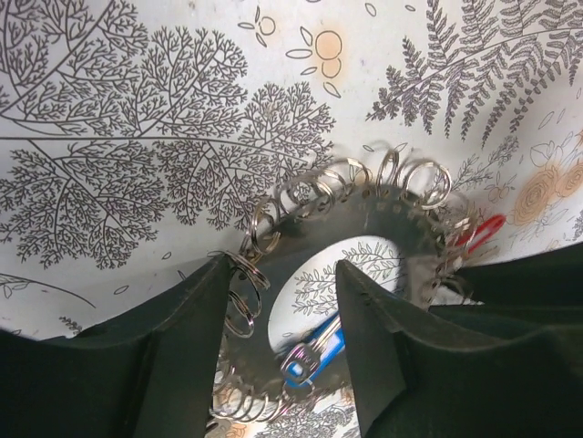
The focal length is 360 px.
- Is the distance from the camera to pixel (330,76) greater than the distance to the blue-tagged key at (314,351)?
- No
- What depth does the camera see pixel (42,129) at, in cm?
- 10.1 centimeters
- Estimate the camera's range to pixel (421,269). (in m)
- 0.210 meters
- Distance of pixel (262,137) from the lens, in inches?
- 5.2 inches
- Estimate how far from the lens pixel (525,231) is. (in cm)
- 25.5 centimeters
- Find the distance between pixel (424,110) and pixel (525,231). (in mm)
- 156 millimeters
